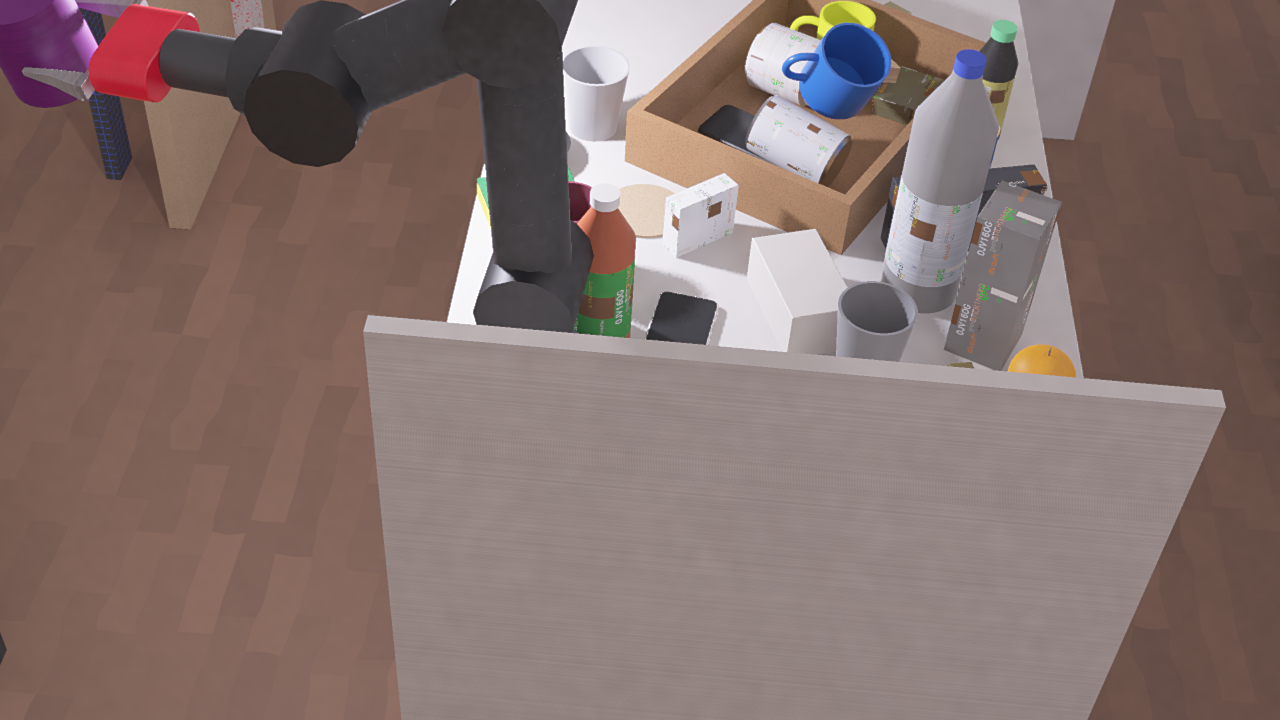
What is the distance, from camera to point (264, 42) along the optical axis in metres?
1.385

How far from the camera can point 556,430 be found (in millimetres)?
1403

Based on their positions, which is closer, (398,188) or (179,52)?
(179,52)

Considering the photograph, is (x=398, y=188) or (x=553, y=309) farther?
(x=398, y=188)

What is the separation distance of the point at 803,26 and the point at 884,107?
0.704 feet

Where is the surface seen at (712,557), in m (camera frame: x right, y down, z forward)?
(0.068, 0.186, 1.510)

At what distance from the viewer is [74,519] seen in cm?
264.6

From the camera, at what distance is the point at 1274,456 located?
9.462ft

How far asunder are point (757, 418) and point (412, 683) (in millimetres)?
552

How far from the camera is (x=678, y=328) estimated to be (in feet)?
5.753

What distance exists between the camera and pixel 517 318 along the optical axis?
1.556m

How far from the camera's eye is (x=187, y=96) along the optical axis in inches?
121.06

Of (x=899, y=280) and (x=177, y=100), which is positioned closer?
(x=899, y=280)

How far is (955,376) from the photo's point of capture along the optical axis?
133.3 centimetres

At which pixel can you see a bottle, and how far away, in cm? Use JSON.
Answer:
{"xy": [942, 187], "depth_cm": 167.8}

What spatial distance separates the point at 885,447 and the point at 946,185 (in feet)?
1.316

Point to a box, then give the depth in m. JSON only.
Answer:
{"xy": [903, 95], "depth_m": 2.050}

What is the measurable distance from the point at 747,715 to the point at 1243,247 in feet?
6.741

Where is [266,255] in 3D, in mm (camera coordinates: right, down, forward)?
(-728, -204, 3132)
